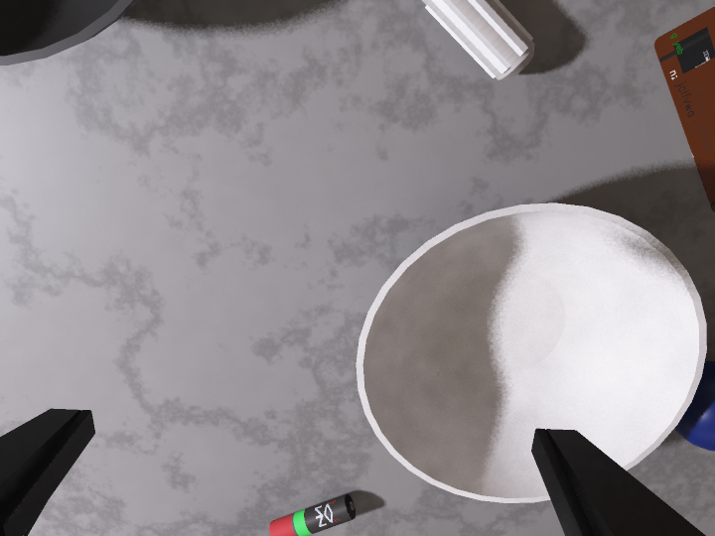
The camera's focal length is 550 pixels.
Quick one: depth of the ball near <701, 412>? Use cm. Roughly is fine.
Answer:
25 cm
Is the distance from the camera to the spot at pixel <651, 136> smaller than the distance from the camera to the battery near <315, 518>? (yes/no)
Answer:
yes
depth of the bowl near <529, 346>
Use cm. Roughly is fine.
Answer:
28 cm
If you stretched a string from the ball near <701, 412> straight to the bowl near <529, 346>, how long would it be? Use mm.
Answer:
80 mm
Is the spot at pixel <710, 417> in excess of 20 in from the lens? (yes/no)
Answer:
no
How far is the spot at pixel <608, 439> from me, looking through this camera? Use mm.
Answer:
259 mm
